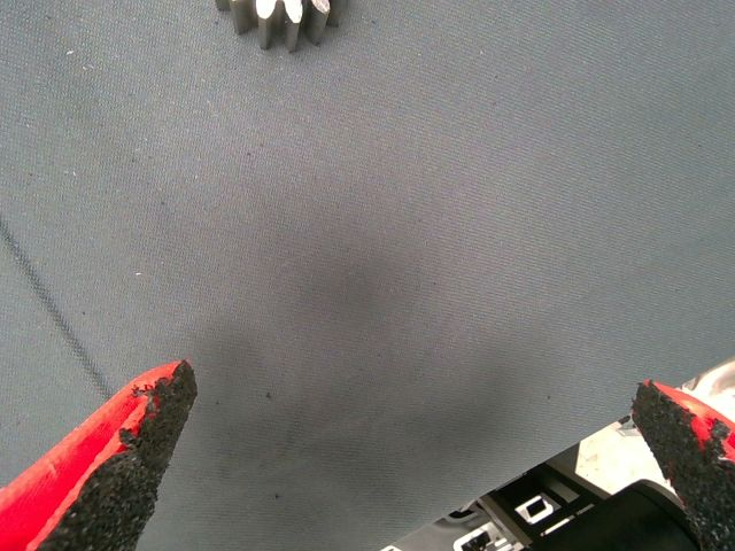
- Which is closer to the camera if you compare the spot at pixel (404,358) and the spot at pixel (190,184)?
= spot at pixel (190,184)
- Measure how far the spot at pixel (404,358) and the spot at pixel (358,36) are from each other. (in meters)
= 0.111
- Quick one: the spot at pixel (358,36) nearer the lens than the spot at pixel (526,224)? (yes/no)
= Yes
